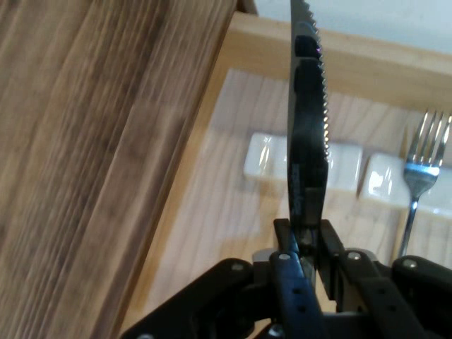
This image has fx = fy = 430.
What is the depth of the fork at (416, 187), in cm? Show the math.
Physical size ≈ 12.3 cm
Opposite edges: (398, 252), (437, 116)
Size in pixels = sqrt((437 - 398)^2 + (252 - 116)^2) = 141 px
Depth = focal length * physical size / size in pixels = 430 * 12.3 / 141 = 37.5 cm
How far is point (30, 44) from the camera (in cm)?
38.1
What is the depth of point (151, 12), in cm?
35.7
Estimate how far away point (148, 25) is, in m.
0.35
